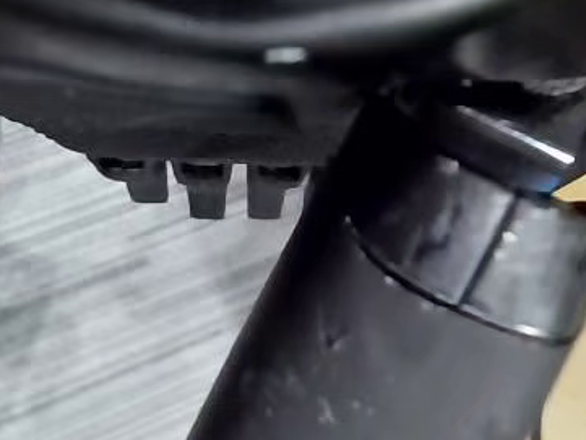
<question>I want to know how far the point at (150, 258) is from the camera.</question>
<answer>Estimated at 666 mm.</answer>
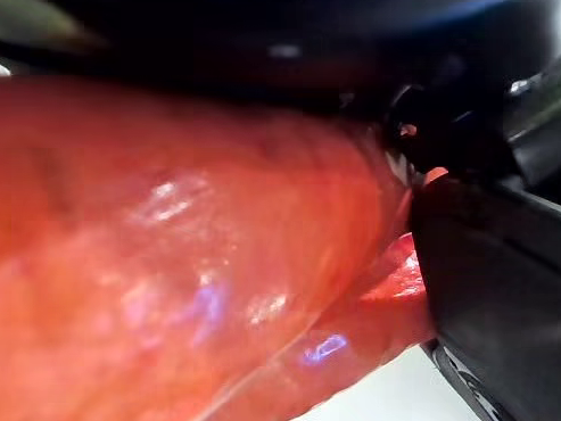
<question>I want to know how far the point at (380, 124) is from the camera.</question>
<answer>Estimated at 67 mm.</answer>
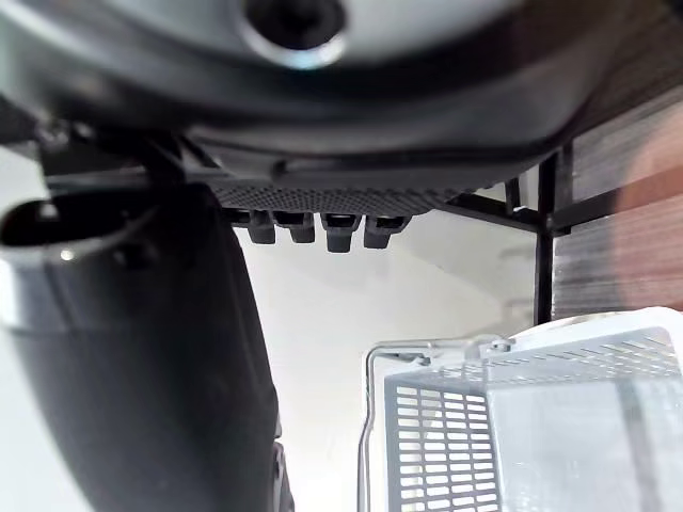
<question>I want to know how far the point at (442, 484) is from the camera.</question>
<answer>Estimated at 419 mm.</answer>
